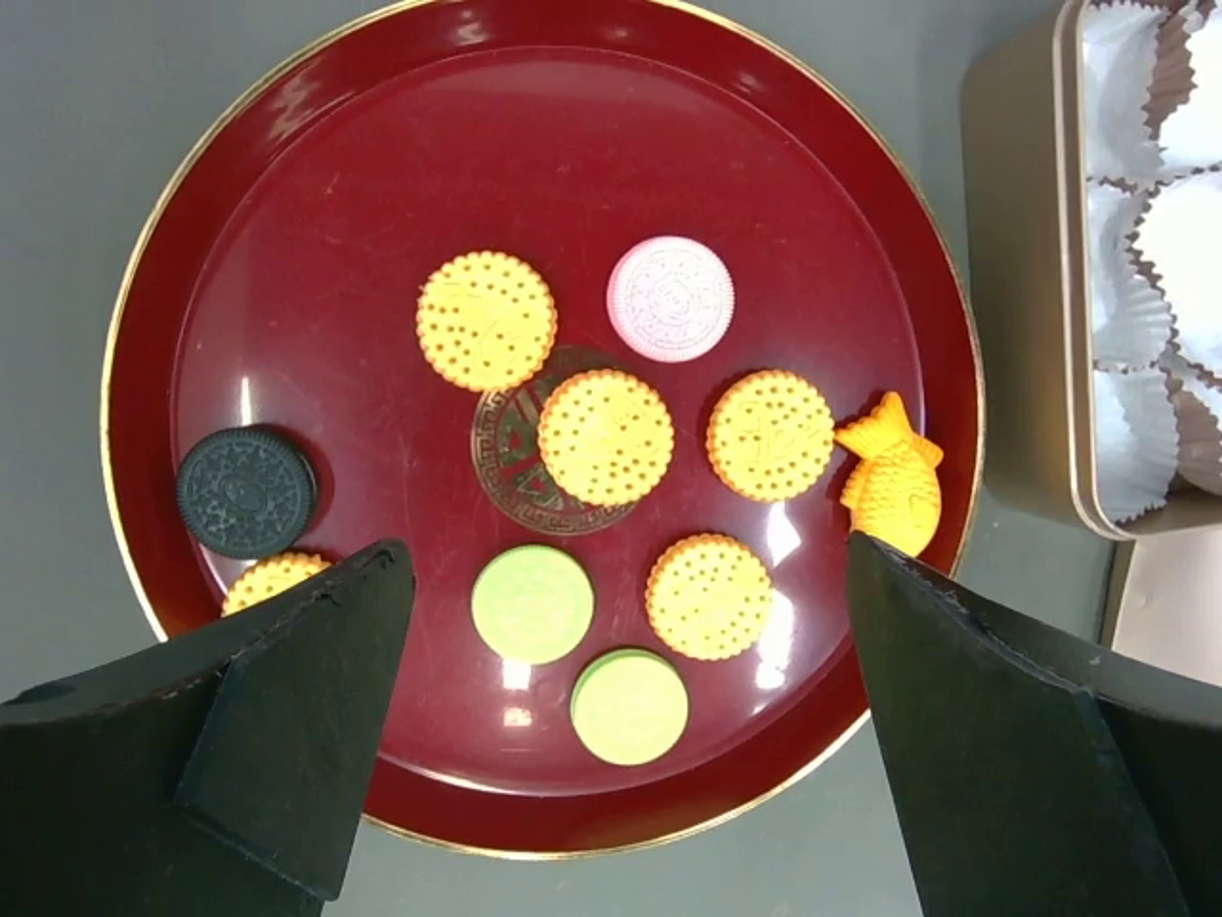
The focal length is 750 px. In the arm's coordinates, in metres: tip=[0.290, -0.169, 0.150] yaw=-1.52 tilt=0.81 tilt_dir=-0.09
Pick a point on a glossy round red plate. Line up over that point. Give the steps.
Glossy round red plate: pixel (344, 191)
Spot straight below the gripper: (579, 489)
Gap right in the image ≈ -0.081 m
Gap up in the image ≈ 0.105 m
Image right, in the arm's axes = (cos(yaw), sin(yaw)) = (cos(-1.52), sin(-1.52)) = (0.051, -0.999)
Image up, in the arm's axes = (-sin(yaw), cos(yaw)) = (0.999, 0.051)
Move = gap right * image right + gap up * image up = -0.081 * (0.051, -0.999) + 0.105 * (0.999, 0.051) = (0.101, 0.086) m
Target = tip + move = (0.290, -0.169) + (0.101, 0.086) = (0.391, -0.083) m
Distance to move = sqrt(0.101^2 + 0.086^2) = 0.133 m
Lined up before the move (within 0.02 m)? 0.133 >= 0.02, so no
